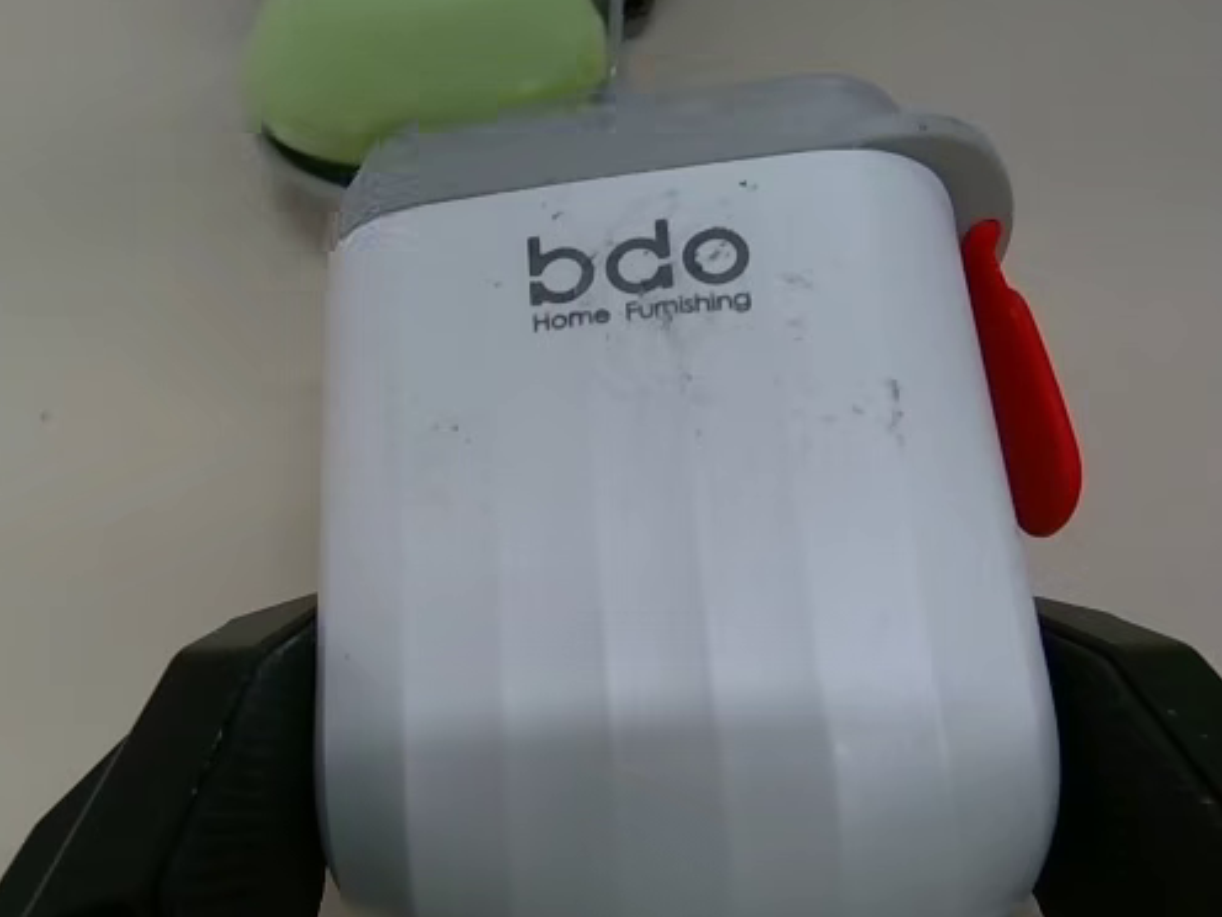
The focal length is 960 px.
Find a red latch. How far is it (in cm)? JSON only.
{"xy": [1018, 383], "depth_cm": 9.8}
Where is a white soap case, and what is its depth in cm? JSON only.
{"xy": [676, 619], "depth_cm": 7.4}
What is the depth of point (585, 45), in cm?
12.2
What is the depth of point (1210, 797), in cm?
6.2
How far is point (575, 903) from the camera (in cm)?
7.1
